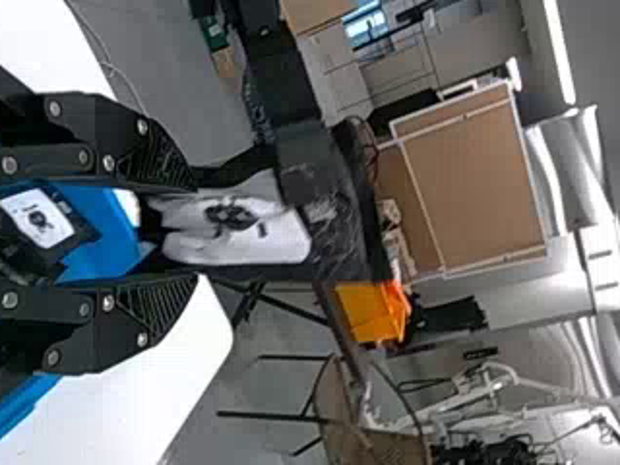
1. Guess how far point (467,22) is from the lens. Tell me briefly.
Point (467,22) appears at a camera distance of 5302mm.
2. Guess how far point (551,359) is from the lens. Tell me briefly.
Point (551,359) appears at a camera distance of 4659mm.
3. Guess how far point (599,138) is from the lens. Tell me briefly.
Point (599,138) appears at a camera distance of 3814mm.
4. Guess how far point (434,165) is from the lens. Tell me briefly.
Point (434,165) appears at a camera distance of 3365mm.
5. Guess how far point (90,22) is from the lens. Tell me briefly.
Point (90,22) appears at a camera distance of 1911mm.
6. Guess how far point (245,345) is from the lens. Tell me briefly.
Point (245,345) appears at a camera distance of 2202mm.
